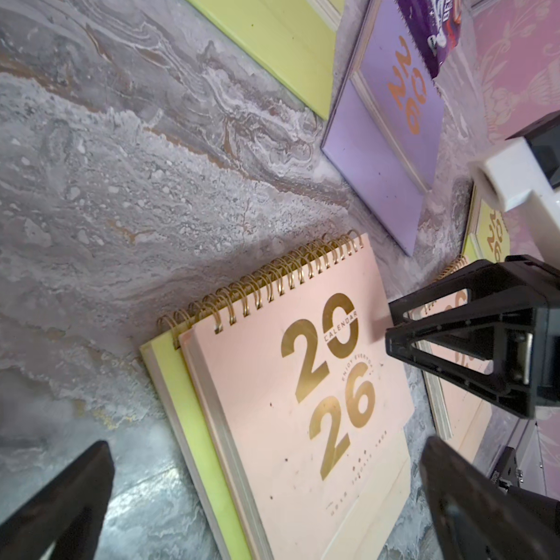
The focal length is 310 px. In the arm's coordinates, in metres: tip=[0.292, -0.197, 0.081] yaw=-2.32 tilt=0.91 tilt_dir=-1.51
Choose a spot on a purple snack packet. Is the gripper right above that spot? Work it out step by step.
Purple snack packet: at (432, 18)
Spot straight below the gripper: (185, 414)
Error right in the image ≈ 0.273 m
Error up in the image ≈ 0.347 m
Image right, in the arm's axes = (cos(yaw), sin(yaw)) = (cos(-2.32), sin(-2.32)) = (-0.681, -0.732)
Image up, in the arm's axes = (-sin(yaw), cos(yaw)) = (0.732, -0.681)
Move = error right * image right + error up * image up = 0.273 * (-0.681, -0.732) + 0.347 * (0.732, -0.681) = (0.068, -0.436) m
New position = tip + move = (0.292, -0.197) + (0.068, -0.436) = (0.360, -0.633) m
Length of the move = sqrt(0.068^2 + (-0.436)^2) = 0.441 m
Lined up (within 0.02 m)? 0.441 >= 0.02, so no
